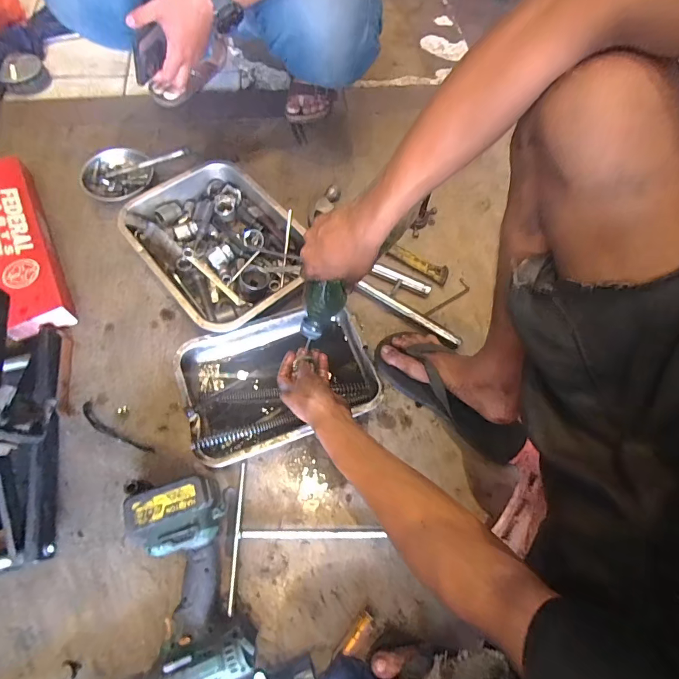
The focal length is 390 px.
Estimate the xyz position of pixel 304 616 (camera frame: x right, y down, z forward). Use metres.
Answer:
(-0.047, 0.376, 0.530)

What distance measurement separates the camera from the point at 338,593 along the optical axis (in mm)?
544

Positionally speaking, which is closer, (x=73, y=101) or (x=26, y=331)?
(x=26, y=331)

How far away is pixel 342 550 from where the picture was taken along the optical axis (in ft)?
1.871

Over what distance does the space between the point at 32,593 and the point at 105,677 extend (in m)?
0.152

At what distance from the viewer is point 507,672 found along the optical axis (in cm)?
24.8

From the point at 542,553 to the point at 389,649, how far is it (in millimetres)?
278

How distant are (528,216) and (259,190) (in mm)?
589

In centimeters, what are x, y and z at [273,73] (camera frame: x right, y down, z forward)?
(-18.3, -74.0, 108.7)

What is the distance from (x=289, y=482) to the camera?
0.606 metres

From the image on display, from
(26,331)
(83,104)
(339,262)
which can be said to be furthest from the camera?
(83,104)

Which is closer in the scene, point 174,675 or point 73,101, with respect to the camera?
point 174,675

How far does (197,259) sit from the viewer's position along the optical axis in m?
0.738

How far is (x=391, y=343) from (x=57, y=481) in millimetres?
565

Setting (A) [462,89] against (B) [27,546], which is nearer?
(A) [462,89]

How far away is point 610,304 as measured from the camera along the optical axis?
0.305m

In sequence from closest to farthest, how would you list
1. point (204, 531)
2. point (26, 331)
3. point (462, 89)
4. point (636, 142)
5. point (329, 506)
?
point (636, 142)
point (462, 89)
point (204, 531)
point (329, 506)
point (26, 331)

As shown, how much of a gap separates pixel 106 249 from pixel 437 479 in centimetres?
77.0

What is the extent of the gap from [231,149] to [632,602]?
3.432 ft

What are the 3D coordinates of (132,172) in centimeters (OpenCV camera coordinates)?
(-45.0, -36.4, 85.1)

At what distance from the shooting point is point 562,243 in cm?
30.7

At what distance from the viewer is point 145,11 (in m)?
0.587

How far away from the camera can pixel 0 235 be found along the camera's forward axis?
2.432ft
